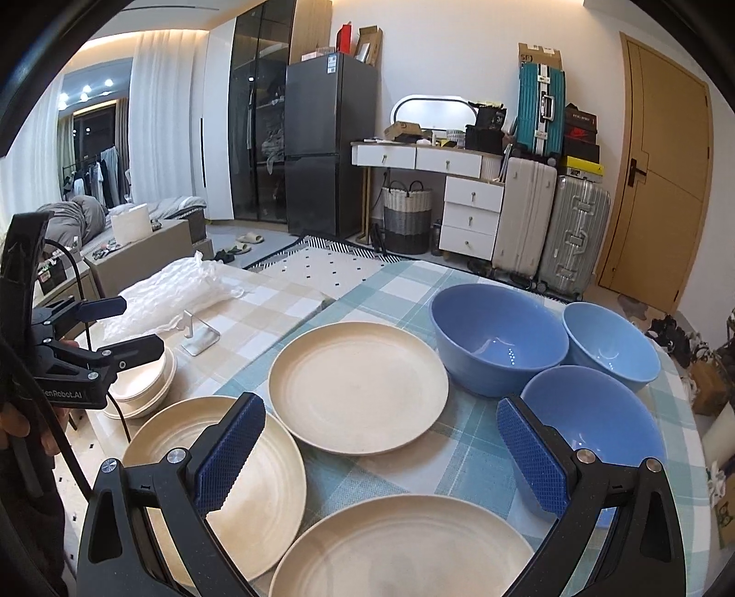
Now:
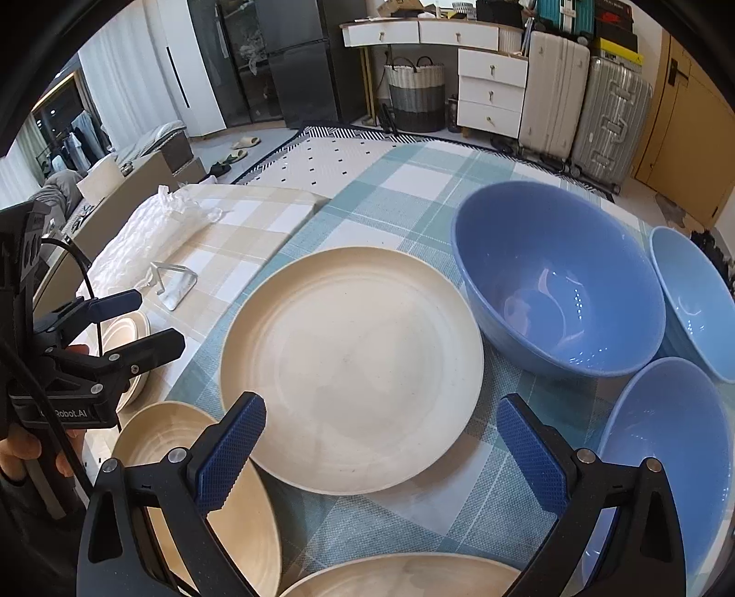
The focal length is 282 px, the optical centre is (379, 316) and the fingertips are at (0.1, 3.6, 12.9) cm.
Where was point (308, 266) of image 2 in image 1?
[332, 331]
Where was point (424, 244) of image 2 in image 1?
[409, 328]
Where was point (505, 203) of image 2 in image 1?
[466, 297]
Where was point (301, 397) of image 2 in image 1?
[314, 417]
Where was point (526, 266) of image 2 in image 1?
[479, 336]
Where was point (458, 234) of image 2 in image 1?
[434, 311]
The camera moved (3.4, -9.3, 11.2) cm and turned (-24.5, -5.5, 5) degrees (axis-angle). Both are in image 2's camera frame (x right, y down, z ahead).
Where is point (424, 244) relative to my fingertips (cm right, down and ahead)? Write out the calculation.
Same point in image 1: (409, 328)
Lens distortion: small
With the camera's turn undone = (409, 328) rotated by (24.5, 5.5, -5) degrees = (436, 197)
Shift in y = 197 - 244 = -47 px
Pixels from centre = 197 - 316 = -119 px
Depth = (focal length × move down - pixels from centre × move ahead) / shift = (282 × (-9.3) - (-119) × 11.2) / (-47) = (-2622.6 - (-1332.8)) / (-47) = -1289.8 / (-47) = 27.4 cm
Right of the camera ≈ 4.5 cm
Down from the camera ≈ -7.2 cm
From the fingertips = (right, down, depth) - fingertips = (4.5, -7.2, 27.4) - (0.1, 3.6, 12.9) = (4.4, -10.8, 14.5) cm
Would the fingertips close on that exact spot? no
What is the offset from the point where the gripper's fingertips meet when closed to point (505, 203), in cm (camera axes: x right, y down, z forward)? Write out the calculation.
Same point in image 1: (466, 297)
Lens distortion: too large to triangulate
Estimated depth ≈ 19.2 cm
Right of the camera ≈ 9.9 cm
Down from the camera ≈ -8.9 cm
From the fingertips = (right, down, depth) - fingertips = (9.9, -8.9, 19.2) - (0.1, 3.6, 12.9) = (9.8, -12.5, 6.3) cm
Would the fingertips close on that exact spot? no
